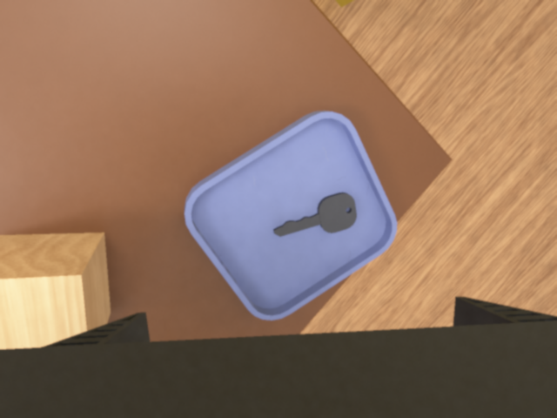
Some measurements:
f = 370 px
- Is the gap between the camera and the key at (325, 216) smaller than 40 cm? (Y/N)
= Y.
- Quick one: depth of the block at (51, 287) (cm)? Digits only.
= 16.3
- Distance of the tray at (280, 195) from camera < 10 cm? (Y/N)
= N.
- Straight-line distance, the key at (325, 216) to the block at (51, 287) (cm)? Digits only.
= 15.5
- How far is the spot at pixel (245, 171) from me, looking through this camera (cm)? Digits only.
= 22.0
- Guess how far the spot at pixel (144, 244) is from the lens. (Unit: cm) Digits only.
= 22.1
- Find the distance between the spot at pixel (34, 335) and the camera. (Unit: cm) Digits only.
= 16.7
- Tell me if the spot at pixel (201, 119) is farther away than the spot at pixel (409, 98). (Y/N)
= N.
